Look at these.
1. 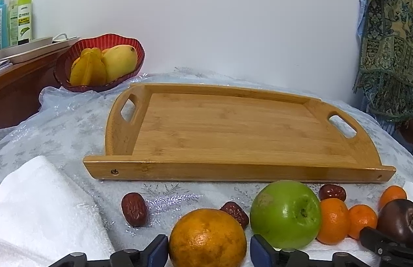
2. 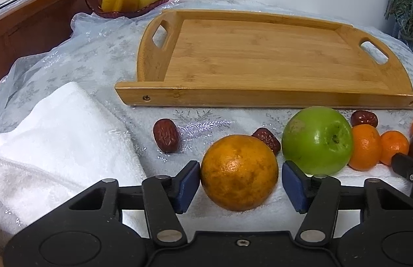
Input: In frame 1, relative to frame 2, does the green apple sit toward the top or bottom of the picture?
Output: bottom
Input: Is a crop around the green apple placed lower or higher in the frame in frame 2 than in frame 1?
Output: higher
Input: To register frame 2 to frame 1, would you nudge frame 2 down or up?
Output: down
